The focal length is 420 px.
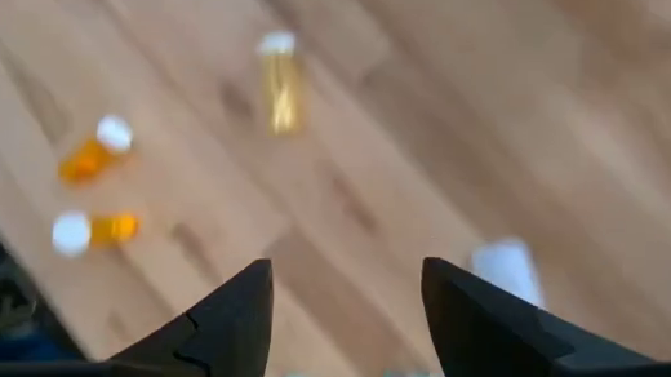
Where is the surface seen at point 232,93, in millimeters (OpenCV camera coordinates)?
(-79, -73, 318)

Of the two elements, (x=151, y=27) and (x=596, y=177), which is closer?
(x=596, y=177)

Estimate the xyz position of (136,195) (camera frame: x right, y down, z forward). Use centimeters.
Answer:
(-16.5, 0.6, 33.5)

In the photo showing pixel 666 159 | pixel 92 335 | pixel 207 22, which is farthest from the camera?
pixel 92 335

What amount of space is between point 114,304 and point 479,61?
0.34m

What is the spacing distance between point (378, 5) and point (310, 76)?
0.07 m

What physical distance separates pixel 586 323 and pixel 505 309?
0.821 ft

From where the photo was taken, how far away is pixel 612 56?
0.27m

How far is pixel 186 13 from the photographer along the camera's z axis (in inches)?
12.71

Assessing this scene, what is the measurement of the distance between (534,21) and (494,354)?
268 millimetres

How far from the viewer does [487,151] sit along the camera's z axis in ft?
0.94

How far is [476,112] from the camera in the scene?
28.7 centimetres

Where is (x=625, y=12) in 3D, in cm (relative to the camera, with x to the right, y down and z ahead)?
(17.9, -10.9, 27.0)

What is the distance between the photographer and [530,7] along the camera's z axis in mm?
279

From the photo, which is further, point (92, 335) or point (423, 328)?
point (92, 335)

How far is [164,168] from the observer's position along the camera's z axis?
12.97 inches

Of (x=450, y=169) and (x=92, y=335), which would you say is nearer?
(x=450, y=169)

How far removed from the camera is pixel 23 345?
1.108 ft

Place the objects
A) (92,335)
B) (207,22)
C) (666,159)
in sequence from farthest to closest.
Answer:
(92,335)
(207,22)
(666,159)

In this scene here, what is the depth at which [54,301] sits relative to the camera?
352mm

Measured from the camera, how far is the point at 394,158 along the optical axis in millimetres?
297

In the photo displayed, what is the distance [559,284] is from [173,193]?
0.946 ft

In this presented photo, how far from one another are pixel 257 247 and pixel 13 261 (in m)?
0.24
